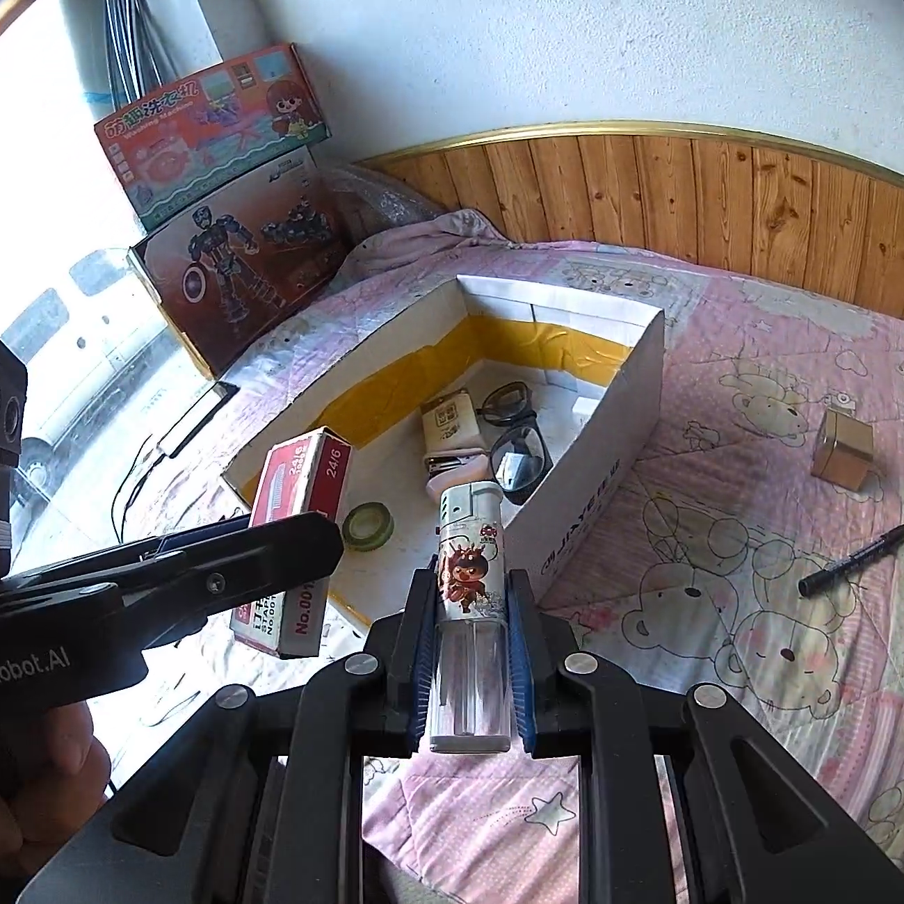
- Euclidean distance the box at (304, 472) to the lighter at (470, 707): 3.3 inches
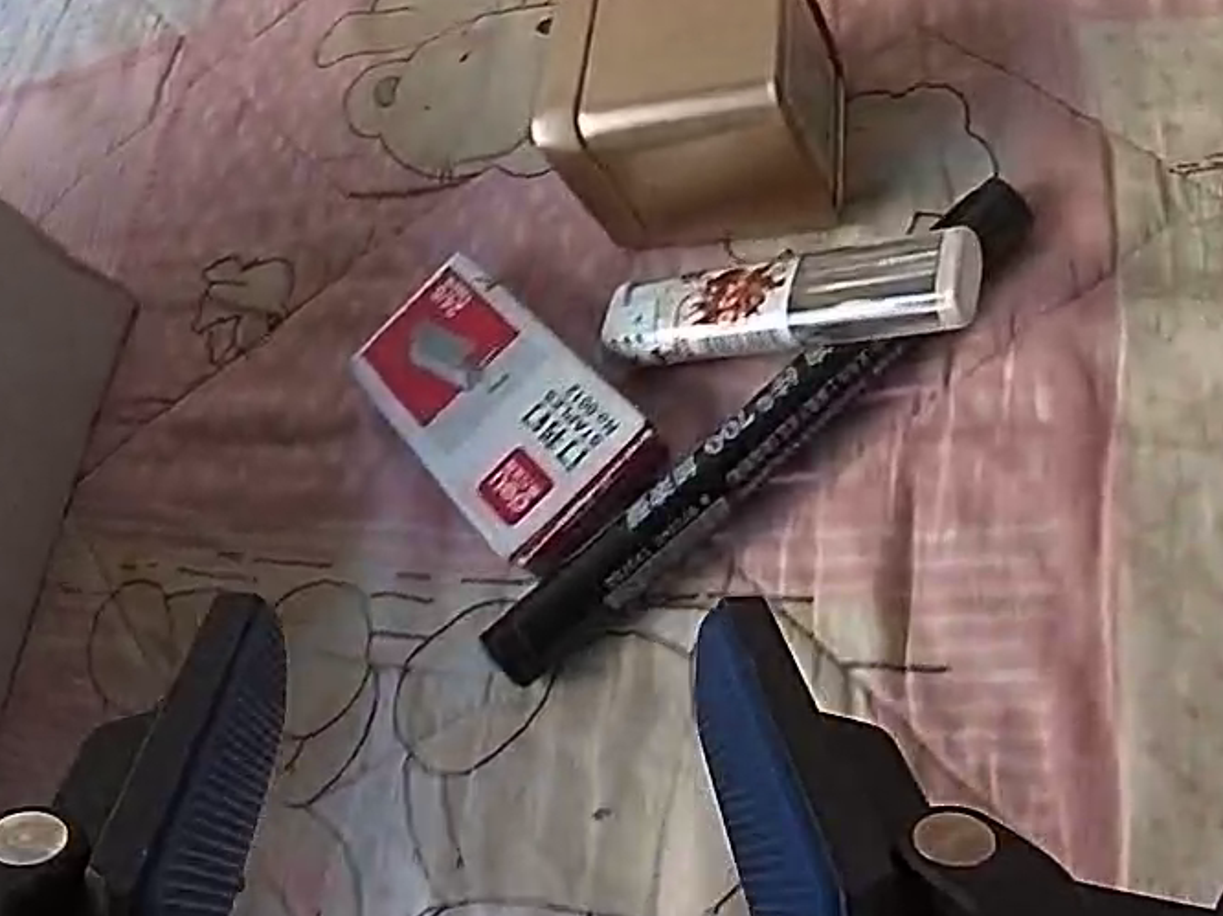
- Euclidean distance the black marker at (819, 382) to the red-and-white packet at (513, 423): 2.4 inches
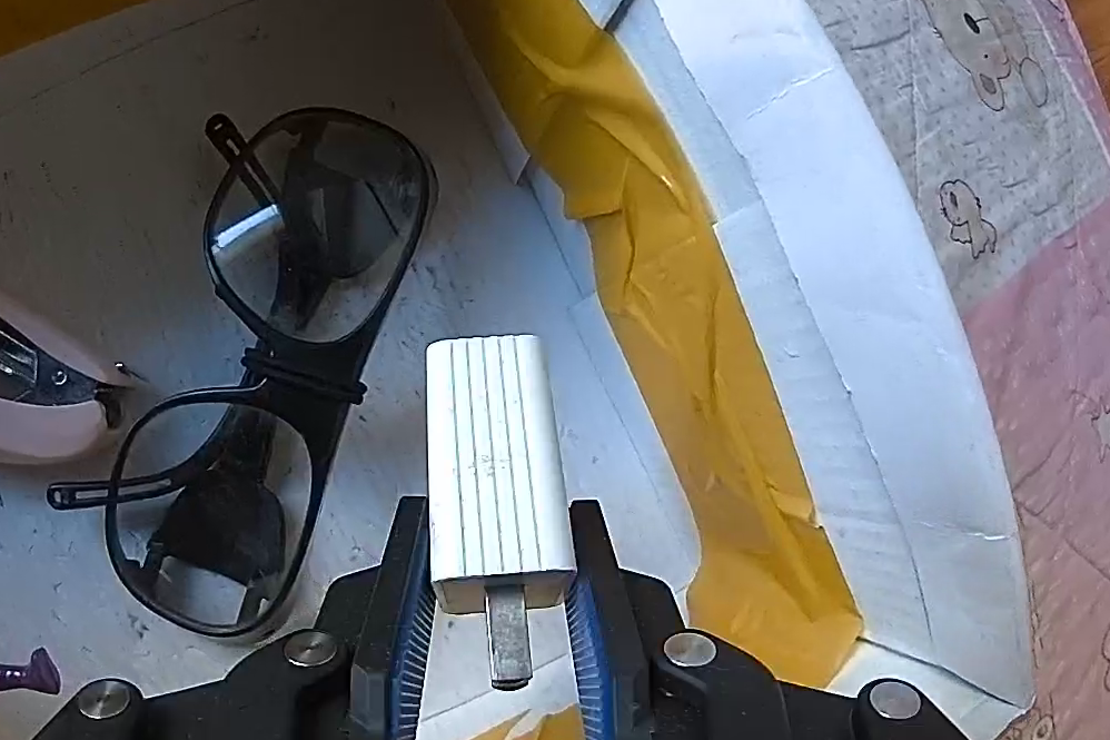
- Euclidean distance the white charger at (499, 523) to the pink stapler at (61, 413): 4.5 inches
